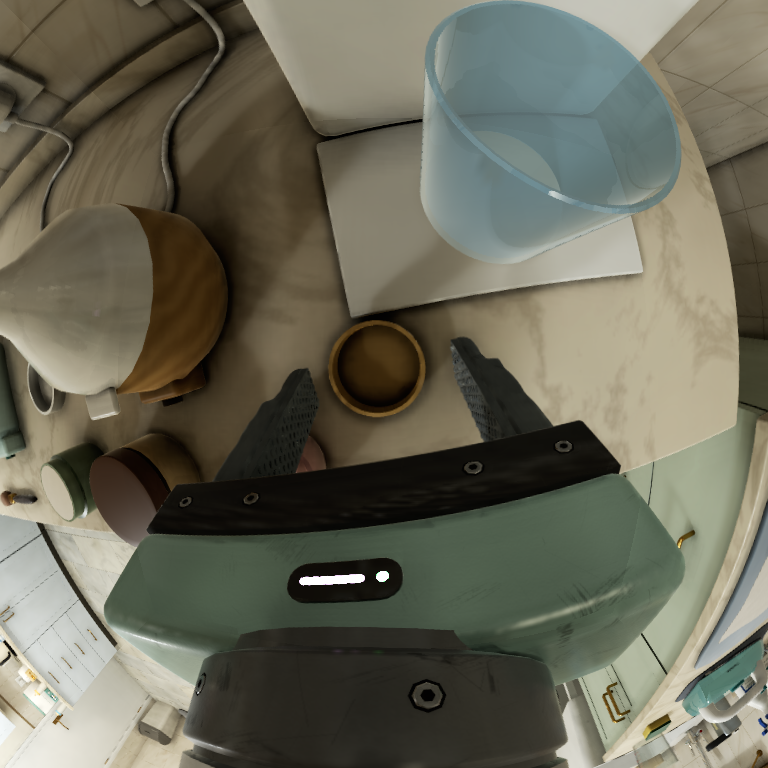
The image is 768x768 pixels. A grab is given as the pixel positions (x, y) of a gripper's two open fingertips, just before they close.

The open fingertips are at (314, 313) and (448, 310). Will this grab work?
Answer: No

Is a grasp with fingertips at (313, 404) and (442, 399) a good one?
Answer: No

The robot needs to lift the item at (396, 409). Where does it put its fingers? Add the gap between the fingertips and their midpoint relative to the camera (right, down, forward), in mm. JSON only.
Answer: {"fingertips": [[325, 333], [431, 400]], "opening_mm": 82, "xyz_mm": [-4, -11, 219]}

